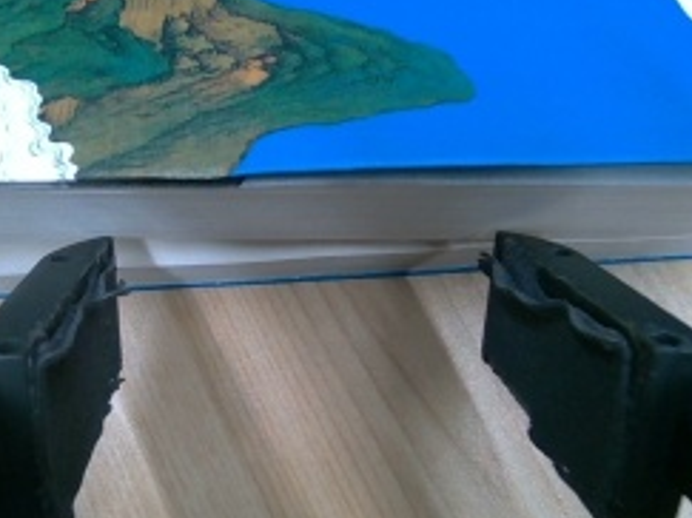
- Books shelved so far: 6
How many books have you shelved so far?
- 6 books
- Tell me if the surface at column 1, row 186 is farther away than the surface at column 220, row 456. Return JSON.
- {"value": false}
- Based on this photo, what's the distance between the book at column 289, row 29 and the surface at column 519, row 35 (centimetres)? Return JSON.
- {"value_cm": 3.2}
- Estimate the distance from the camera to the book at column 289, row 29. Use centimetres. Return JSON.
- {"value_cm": 8.1}
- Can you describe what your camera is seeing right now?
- A thick book lies on a pale wood-grain surface, with its page edges facing me. Its cover is bright blue with a green and brown painted landscape. My two dark gripper fingers are open in front of it, one on each side of the view.
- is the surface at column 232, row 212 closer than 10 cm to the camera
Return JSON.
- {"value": true}
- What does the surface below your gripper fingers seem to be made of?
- It seems to be made of light wood, or something with a wood-grain finish.
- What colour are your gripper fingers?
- They are black.
